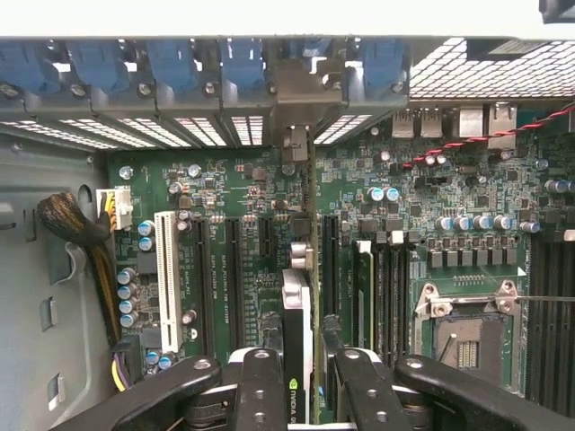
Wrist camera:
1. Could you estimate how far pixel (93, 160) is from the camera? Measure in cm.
21.2 cm
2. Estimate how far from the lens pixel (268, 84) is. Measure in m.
0.113 m
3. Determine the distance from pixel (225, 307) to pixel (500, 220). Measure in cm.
19.0 cm
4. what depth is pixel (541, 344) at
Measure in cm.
24.6 cm
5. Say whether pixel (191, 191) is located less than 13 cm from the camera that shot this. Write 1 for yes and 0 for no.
0
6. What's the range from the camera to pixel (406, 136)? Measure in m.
0.214 m
